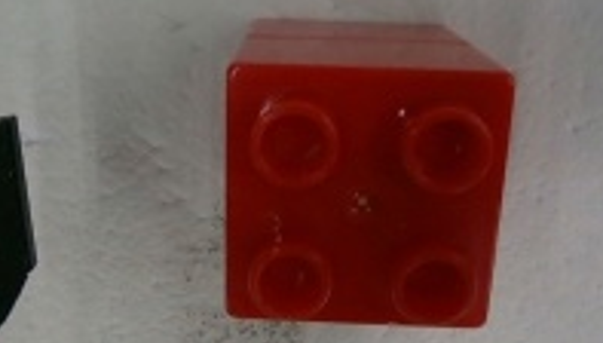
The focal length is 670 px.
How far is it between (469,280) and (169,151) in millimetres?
60

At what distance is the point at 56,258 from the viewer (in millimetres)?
124

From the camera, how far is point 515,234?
122mm

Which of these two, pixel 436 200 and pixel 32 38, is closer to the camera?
pixel 436 200

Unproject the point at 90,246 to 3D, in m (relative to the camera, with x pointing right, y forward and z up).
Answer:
(-0.039, 0.123, -0.014)

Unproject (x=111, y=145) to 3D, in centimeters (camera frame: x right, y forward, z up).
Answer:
(-3.4, 11.6, 0.5)

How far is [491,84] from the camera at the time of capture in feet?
0.23

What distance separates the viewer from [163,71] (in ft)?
0.37

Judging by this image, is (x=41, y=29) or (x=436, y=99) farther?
(x=41, y=29)

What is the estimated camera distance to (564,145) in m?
0.12

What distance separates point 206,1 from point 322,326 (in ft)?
0.21

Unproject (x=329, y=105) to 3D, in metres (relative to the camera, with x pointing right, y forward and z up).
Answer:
(0.003, 0.070, 0.007)

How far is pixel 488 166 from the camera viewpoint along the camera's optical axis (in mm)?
71

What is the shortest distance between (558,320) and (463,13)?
6.0 cm

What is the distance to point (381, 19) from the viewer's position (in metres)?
0.11

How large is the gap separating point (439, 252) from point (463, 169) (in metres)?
0.01

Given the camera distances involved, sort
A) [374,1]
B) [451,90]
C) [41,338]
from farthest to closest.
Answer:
[41,338] → [374,1] → [451,90]

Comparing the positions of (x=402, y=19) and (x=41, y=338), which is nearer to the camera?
(x=402, y=19)

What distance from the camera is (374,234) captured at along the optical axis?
7.5cm

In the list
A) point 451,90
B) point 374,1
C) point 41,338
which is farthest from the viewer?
point 41,338

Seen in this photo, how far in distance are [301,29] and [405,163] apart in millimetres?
37

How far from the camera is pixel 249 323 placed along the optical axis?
0.420 feet
